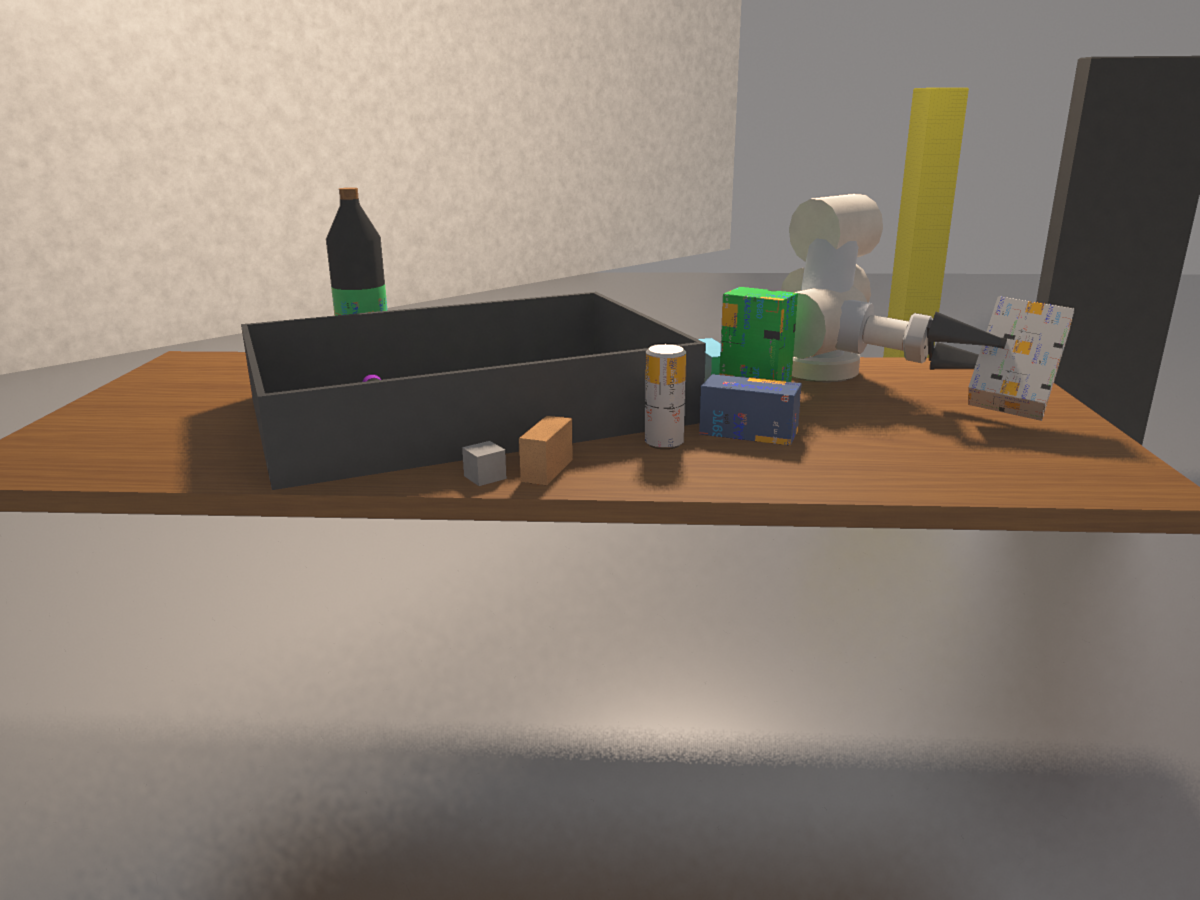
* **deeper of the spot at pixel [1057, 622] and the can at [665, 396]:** the spot at pixel [1057, 622]
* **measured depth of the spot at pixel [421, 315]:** 150 centimeters
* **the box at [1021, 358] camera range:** 125 centimeters
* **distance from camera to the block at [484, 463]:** 110 centimeters
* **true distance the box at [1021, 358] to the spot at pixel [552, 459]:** 67 centimeters
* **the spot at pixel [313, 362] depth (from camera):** 145 centimeters
